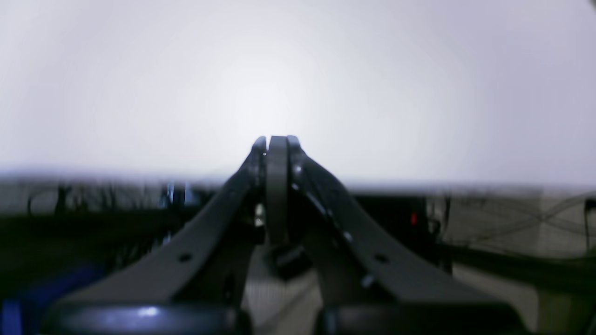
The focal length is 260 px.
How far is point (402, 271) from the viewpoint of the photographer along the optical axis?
0.179 ft

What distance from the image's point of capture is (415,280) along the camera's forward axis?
2.04 inches

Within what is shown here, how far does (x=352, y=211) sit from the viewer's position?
2.90 inches

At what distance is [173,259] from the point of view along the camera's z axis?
0.057m

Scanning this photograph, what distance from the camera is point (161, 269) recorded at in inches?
2.12

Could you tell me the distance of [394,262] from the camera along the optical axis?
0.057 m

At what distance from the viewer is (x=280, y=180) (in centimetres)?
9.0
